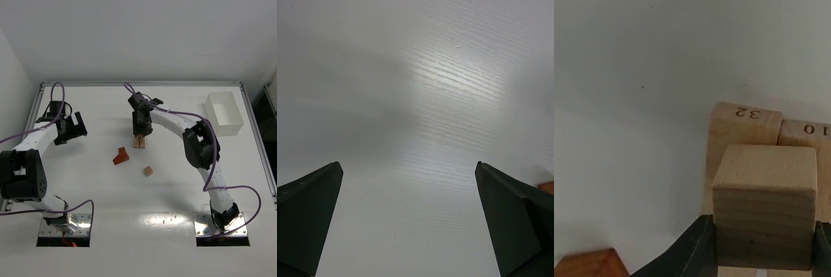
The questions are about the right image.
the point at (627, 152) observed depth - 18.9 cm
the pale tan cube at (765, 205) depth - 12.8 cm
the point at (555, 27) observed depth - 17.4 cm
the point at (608, 141) depth - 18.9 cm
